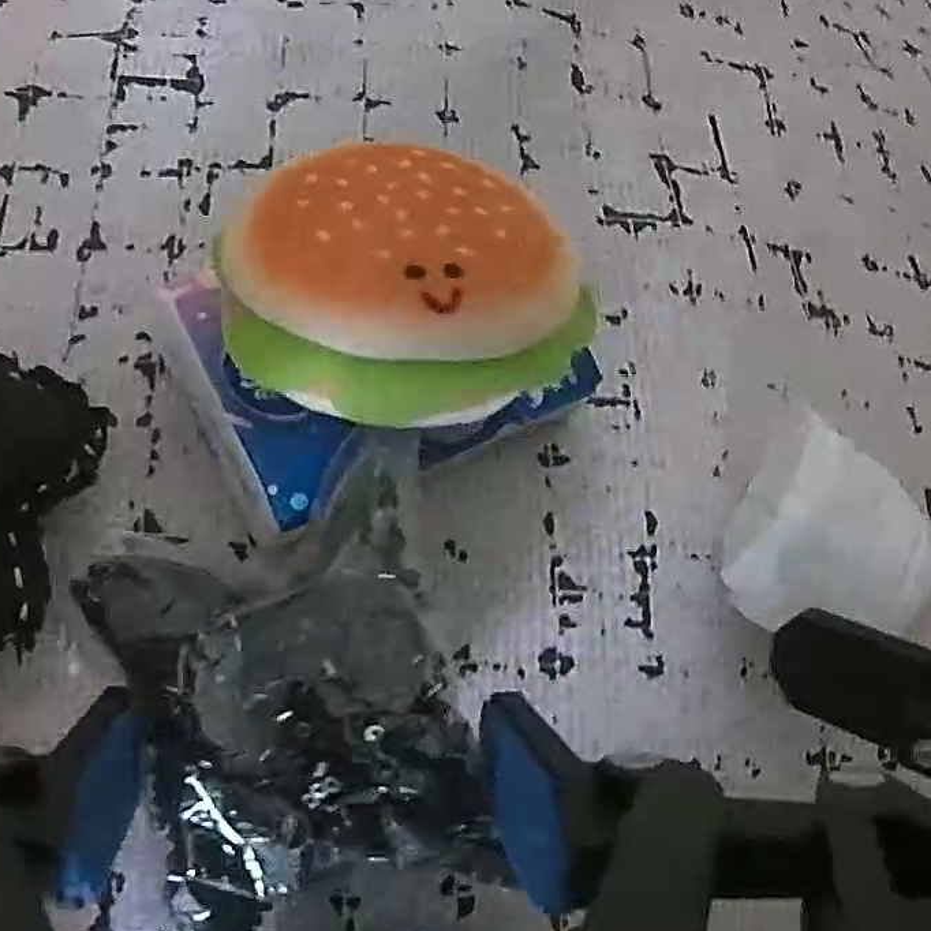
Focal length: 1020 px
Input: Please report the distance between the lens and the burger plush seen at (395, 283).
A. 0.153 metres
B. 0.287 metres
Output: A. 0.153 metres
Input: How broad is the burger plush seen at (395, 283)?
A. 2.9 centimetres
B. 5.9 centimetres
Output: B. 5.9 centimetres
